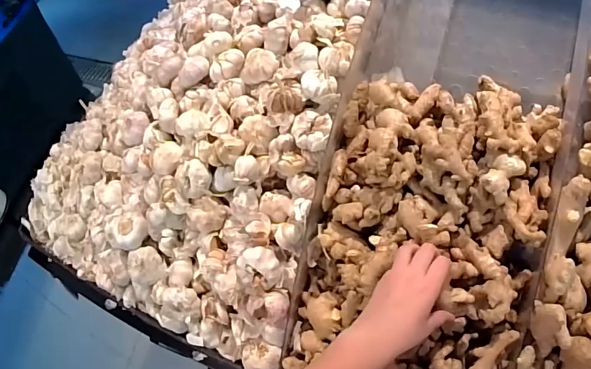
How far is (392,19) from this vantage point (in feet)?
2.030

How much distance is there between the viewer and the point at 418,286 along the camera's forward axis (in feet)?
1.477

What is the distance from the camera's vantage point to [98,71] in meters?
2.728

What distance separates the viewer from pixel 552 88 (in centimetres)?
53.4

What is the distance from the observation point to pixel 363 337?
432 millimetres
